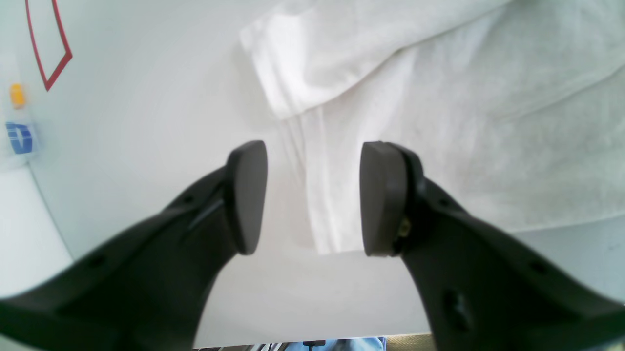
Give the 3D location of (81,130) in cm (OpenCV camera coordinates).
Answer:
(-31.4, -6.3, 35.0)

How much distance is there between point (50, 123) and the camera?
388 millimetres

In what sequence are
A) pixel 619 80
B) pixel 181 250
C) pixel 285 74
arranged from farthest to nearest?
pixel 285 74, pixel 619 80, pixel 181 250

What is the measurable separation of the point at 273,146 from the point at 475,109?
0.140m

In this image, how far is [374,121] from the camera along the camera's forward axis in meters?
0.170

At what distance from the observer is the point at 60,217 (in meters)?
0.440

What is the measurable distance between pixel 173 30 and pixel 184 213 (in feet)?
0.760

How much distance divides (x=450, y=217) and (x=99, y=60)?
0.389 metres

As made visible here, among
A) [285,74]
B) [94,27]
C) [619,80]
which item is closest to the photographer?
[619,80]

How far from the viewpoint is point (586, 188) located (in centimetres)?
13.1

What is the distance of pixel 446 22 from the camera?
14.1 centimetres

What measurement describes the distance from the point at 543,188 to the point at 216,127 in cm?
23.7

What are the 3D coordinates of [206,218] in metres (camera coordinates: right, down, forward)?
(-0.033, 0.012, 0.079)

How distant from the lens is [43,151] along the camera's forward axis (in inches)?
16.51

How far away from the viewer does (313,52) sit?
17.7 cm

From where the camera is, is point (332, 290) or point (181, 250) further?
point (332, 290)

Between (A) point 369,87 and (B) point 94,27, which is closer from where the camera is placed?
(A) point 369,87

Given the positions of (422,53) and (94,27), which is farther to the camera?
(94,27)

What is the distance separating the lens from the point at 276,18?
7.19 inches

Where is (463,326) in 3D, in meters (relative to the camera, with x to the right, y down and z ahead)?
(0.037, 0.038, 0.067)

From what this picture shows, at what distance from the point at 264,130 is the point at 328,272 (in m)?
0.127

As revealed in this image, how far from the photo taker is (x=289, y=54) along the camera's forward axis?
185 millimetres

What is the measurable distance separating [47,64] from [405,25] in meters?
0.467
